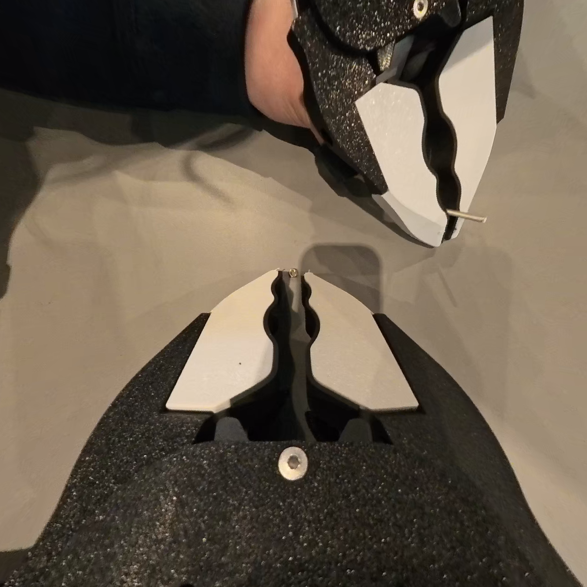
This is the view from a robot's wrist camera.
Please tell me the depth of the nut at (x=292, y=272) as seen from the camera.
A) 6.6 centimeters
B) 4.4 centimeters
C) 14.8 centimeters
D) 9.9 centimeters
C
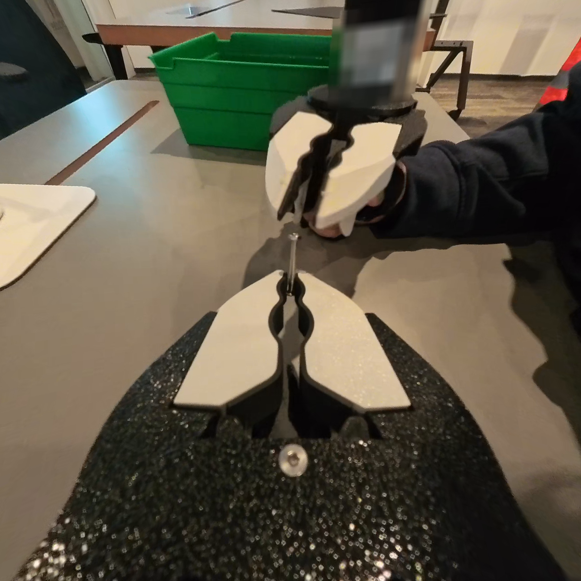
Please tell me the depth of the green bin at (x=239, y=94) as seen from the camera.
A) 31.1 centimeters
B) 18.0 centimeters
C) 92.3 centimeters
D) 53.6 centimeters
A
